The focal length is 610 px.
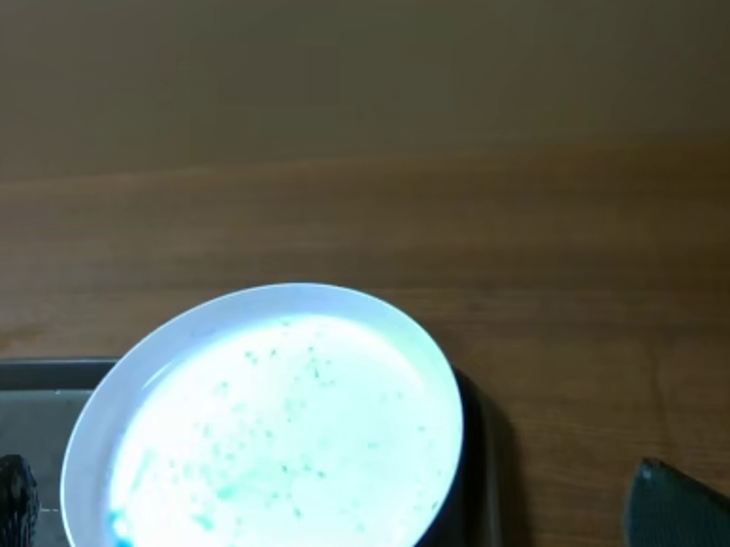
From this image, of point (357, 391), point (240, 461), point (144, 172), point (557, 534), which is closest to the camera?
point (557, 534)

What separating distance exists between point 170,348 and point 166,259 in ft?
0.573

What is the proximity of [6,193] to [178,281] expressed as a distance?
342 millimetres

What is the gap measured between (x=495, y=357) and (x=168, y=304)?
0.230 meters

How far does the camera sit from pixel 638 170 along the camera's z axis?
0.509m

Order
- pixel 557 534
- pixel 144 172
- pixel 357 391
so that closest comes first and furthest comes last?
pixel 557 534 < pixel 357 391 < pixel 144 172

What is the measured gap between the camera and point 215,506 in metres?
0.274

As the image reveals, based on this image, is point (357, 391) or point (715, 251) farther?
point (715, 251)

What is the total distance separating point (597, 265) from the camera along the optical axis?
0.408 metres

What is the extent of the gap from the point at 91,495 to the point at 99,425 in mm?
36

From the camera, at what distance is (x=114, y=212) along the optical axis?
57.4 centimetres

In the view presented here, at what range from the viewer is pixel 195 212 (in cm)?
55.1

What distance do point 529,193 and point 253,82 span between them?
0.922 feet

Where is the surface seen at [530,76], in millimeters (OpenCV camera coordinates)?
(148, -176, 552)

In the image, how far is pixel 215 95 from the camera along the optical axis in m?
0.596

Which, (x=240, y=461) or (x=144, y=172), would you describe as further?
(x=144, y=172)

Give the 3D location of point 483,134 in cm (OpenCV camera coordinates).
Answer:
(11.2, -13.2, 58.8)

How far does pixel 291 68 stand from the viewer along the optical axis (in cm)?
57.2

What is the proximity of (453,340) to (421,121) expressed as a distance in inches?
11.43

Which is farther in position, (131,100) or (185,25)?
(131,100)

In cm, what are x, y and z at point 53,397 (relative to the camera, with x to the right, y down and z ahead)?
(-18.6, 7.4, 35.6)

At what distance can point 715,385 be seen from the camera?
1.023ft

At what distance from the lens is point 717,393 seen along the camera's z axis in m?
0.307
